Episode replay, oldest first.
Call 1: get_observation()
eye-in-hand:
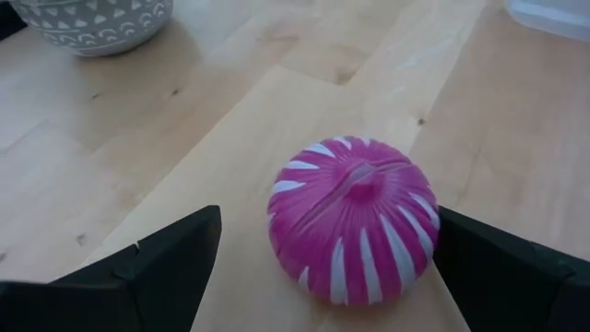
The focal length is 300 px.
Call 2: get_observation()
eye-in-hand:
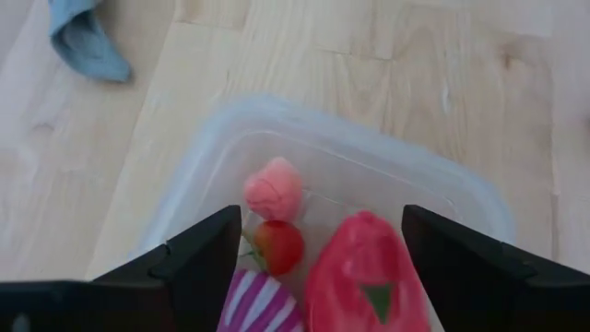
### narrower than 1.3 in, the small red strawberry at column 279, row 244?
yes

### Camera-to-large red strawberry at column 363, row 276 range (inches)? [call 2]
4.7 in

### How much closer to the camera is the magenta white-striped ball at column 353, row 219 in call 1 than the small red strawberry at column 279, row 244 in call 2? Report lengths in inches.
2.1 in

